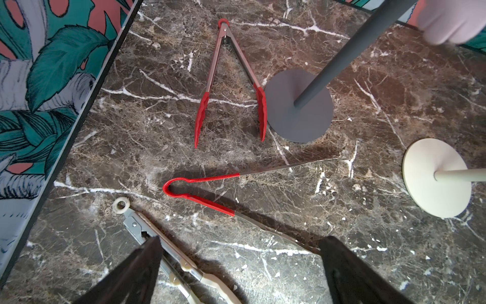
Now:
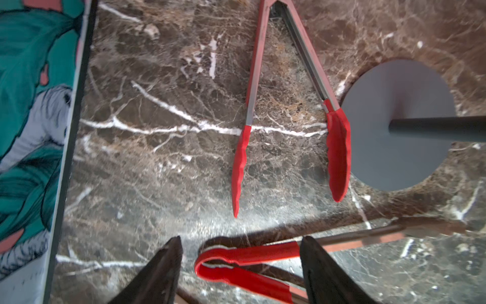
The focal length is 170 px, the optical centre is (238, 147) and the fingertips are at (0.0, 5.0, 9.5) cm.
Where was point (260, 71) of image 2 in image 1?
[216, 67]
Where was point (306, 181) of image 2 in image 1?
[246, 134]
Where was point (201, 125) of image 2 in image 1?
[179, 96]
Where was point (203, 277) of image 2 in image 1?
[169, 194]
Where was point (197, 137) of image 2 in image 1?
[176, 103]
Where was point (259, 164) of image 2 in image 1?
[215, 122]
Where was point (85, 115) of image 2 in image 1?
[105, 85]
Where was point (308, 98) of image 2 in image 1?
[245, 85]
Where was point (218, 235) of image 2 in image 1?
[183, 170]
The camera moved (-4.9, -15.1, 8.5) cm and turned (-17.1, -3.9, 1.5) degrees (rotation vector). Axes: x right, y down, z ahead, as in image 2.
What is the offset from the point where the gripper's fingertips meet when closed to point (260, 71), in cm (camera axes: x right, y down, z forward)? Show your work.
Match in image 1: (216, 67)
Lens distortion: small, but non-square pixels can throw off triangulation
Depth ≈ 18.1 cm
Right of the camera ≈ 2.3 cm
Down from the camera ≈ -7.5 cm
From the fingertips = (right, down, depth) - fingertips = (2.3, -7.5, 18.1) - (0.0, 5.0, 9.5) = (2.3, -12.5, 8.6) cm
Is that point where the fingertips would close? no
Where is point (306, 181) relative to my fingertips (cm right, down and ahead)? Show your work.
Match in image 1: (246, 134)
Lens distortion: small
Corrected for the turn = (246, 134) rotated by (17.1, 3.9, -1.5) degrees = (258, 79)
Shift in y = 79 - 181 = -102 px
Pixels from centre = 79 - 147 = -68 px
Depth = (focal length × move down - pixels from centre × move ahead) / shift = (170 × (-15.1) - (-68) × 8.5) / (-102) = (-2567 - (-578)) / (-102) = -1989 / (-102) = 19.5 cm
Right of the camera ≈ 7.8 cm
Down from the camera ≈ 3.6 cm
From the fingertips = (right, down, depth) - fingertips = (7.8, 3.6, 19.5) - (0.0, 5.0, 9.5) = (7.8, -1.4, 10.0) cm
Is that point where the fingertips would close? no
